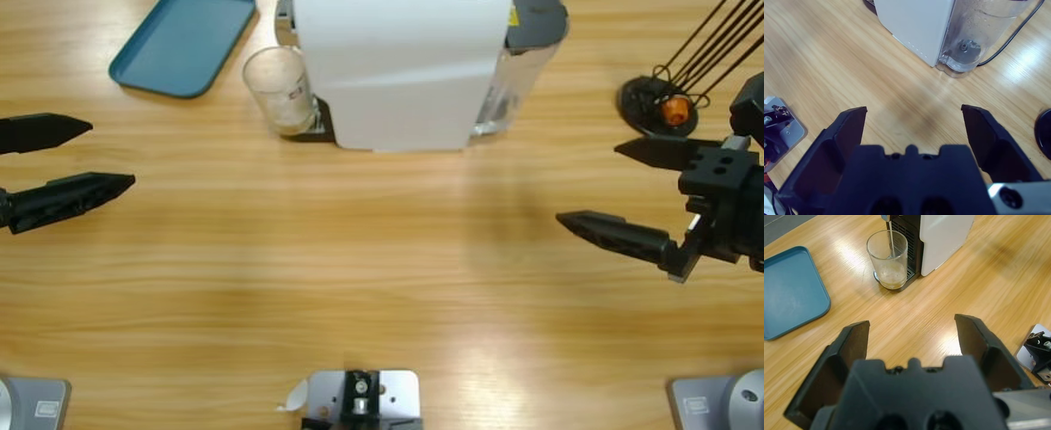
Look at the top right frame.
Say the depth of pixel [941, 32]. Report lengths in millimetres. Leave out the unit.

197

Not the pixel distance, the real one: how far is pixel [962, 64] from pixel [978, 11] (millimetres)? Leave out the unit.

100

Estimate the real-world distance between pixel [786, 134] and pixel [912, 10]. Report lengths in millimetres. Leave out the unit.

314

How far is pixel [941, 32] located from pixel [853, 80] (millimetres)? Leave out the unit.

193

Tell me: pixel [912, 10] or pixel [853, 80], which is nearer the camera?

pixel [912, 10]

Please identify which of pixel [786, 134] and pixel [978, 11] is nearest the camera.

pixel [978, 11]

